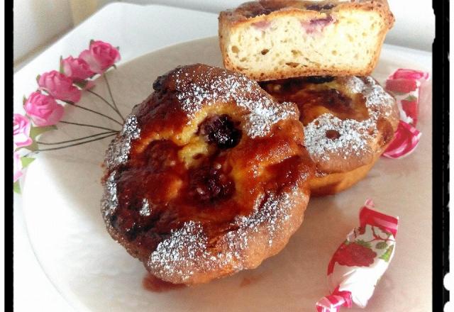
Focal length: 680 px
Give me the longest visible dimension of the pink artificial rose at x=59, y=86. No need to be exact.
Around 2 centimetres.
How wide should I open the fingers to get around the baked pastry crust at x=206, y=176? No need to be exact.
Around 7 centimetres.
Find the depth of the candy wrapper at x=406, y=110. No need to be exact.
Around 29 centimetres.
